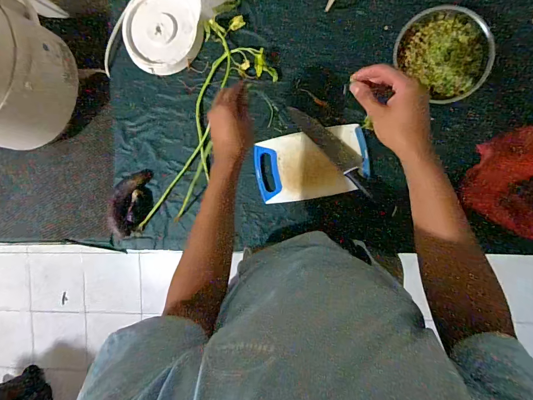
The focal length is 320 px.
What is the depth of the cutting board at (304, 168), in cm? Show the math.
Edge pixels: (255, 174), (368, 155)
Real span ~ 24.7 cm
Apparent span = sqrt((368 - 255)**2 + (174 - 155)**2) = 115 px
Depth = focal length * real span / apparent span = 320 * 24.7 / 115 = 68.7 cm
